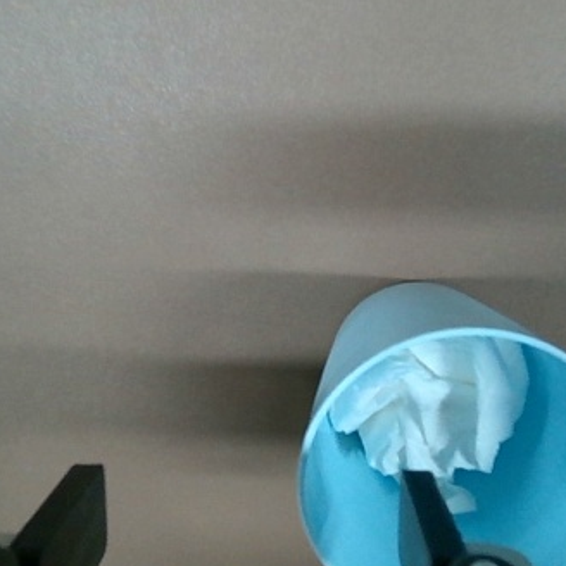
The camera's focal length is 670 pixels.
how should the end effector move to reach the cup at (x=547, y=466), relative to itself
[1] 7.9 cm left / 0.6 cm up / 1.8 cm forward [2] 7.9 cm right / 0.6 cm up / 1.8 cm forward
2

